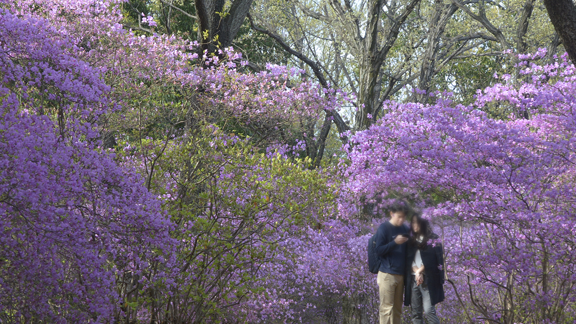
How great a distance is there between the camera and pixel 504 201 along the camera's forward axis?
16.9ft

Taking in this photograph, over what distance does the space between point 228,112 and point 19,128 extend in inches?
163

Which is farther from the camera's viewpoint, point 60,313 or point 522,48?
point 522,48

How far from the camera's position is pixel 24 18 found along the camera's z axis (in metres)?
4.49

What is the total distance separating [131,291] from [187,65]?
257cm

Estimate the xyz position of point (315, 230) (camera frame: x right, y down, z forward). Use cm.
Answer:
(55, 136, 1287)

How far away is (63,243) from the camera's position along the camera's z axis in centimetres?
338

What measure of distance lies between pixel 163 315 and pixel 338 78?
2156 cm

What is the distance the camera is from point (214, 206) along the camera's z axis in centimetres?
622

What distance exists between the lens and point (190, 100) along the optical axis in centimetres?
675

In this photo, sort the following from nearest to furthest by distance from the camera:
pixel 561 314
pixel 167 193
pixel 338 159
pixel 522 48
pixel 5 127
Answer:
pixel 5 127
pixel 561 314
pixel 167 193
pixel 338 159
pixel 522 48

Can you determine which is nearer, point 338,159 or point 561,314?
point 561,314

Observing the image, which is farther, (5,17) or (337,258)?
(337,258)

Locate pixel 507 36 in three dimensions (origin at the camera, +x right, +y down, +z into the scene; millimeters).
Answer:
(7098, -4048, 21277)

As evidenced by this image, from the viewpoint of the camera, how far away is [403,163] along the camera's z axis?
5.84 metres

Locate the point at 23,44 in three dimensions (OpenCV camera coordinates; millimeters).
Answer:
(-1591, -708, 3891)

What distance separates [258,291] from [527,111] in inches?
154

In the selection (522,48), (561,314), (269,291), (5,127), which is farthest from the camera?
(522,48)

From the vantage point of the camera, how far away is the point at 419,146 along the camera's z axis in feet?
18.7

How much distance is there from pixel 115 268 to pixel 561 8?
188 inches

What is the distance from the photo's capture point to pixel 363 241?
13.2 m

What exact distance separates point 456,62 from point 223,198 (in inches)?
958

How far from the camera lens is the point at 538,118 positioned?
603cm
